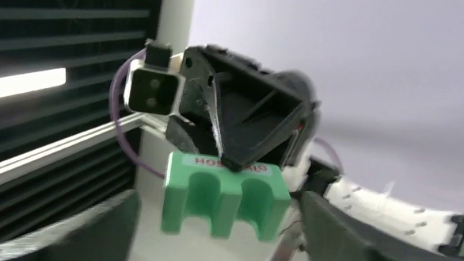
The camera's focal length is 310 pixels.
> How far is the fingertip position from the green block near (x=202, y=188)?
0.9 centimeters
